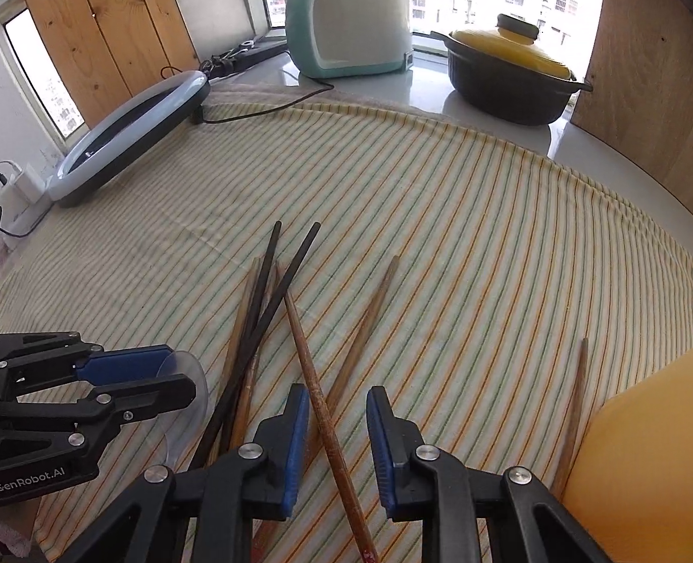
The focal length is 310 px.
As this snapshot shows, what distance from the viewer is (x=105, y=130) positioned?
1.088 ft

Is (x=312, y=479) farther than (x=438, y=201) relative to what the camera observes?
No

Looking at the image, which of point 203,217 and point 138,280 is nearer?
point 138,280

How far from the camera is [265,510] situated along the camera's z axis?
0.193 feet

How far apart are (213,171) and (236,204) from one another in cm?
5.7

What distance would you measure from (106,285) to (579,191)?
16.06 inches

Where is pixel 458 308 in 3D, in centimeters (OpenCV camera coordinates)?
(6.3, 1.4, 16.8)

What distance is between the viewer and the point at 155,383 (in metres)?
0.112

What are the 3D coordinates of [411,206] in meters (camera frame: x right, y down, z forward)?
(0.045, -0.052, 0.209)

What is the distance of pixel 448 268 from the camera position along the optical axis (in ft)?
0.595

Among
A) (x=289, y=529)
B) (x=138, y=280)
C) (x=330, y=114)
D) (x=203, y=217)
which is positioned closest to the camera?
(x=289, y=529)

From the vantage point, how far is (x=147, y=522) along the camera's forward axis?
4.2cm

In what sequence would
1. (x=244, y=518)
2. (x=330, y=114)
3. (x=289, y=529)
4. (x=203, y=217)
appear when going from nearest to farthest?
(x=244, y=518)
(x=289, y=529)
(x=203, y=217)
(x=330, y=114)

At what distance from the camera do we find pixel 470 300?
6.69 inches

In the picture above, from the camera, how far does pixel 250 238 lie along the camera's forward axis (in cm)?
20.0

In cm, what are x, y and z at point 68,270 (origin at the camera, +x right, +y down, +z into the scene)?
(-25.1, -1.8, 20.1)

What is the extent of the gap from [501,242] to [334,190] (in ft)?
0.400

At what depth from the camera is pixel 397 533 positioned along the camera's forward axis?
108 millimetres

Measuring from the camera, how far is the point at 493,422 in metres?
0.133

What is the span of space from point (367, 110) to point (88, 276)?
0.294m

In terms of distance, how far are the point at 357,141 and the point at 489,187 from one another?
11.6 cm

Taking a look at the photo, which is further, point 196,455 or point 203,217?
point 203,217

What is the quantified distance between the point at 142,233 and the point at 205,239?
0.068 meters
